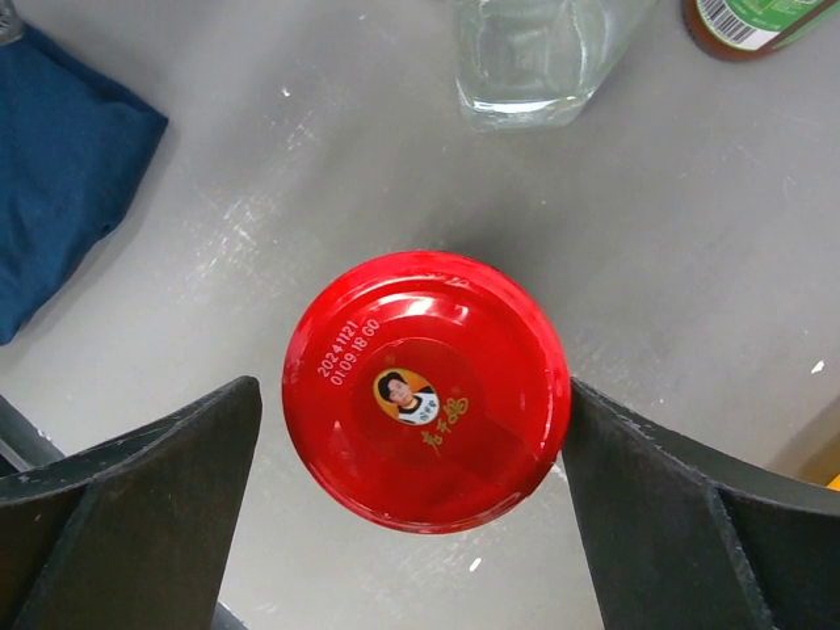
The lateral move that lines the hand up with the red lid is 0.5 cm right.
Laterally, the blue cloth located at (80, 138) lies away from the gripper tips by 14.9 cm left.
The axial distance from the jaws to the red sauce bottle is 13.2 cm.
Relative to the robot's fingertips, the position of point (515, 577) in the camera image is lower.
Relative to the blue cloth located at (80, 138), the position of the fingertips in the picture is lower.
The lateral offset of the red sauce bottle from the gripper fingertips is 12.6 cm right.
